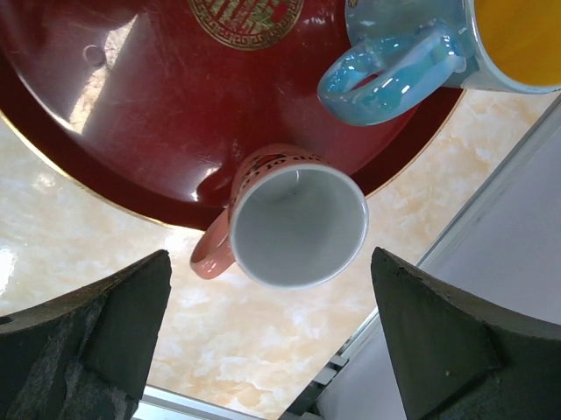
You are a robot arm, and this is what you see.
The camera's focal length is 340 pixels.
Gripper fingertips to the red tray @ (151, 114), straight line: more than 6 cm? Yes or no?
yes
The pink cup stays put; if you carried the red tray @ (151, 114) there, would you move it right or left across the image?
right
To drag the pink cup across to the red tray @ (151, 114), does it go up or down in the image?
up
